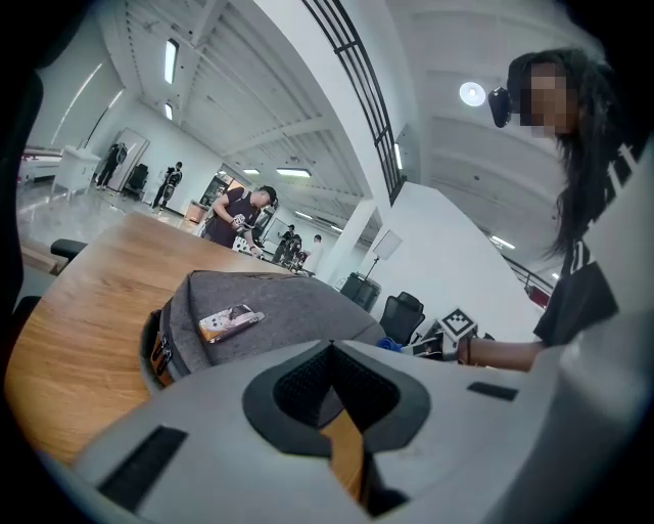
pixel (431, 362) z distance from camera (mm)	65
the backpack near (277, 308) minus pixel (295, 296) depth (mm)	-41
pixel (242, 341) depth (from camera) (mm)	155
